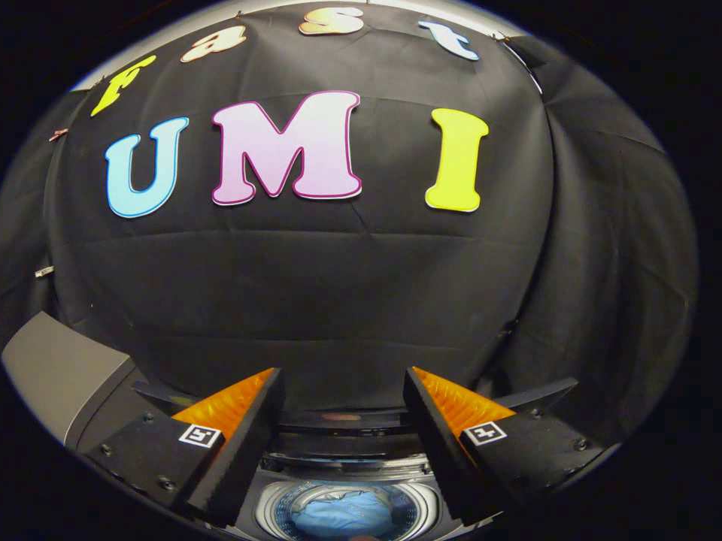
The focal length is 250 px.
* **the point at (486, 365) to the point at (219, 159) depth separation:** 25.6 centimeters
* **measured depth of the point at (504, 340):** 67.1 centimeters
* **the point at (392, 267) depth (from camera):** 58.1 centimeters
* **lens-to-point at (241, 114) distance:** 40.3 centimeters
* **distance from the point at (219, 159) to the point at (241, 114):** 13.6 centimeters
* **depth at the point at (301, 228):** 52.9 centimeters
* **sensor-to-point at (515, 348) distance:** 62.6 centimeters
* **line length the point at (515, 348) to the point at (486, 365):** 13.0 centimeters
